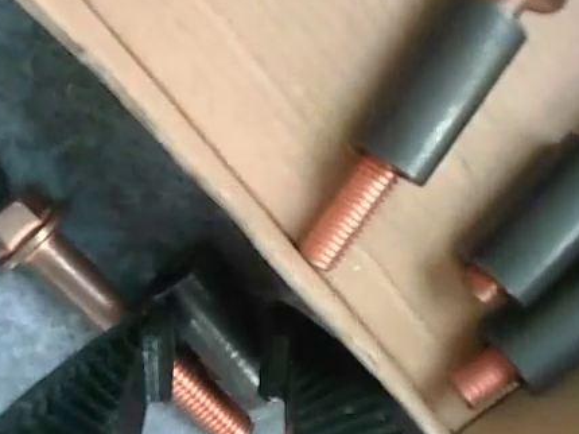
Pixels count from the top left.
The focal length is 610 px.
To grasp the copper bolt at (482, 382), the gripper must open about 1.3 cm.
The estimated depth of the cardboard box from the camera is 12.2 cm.
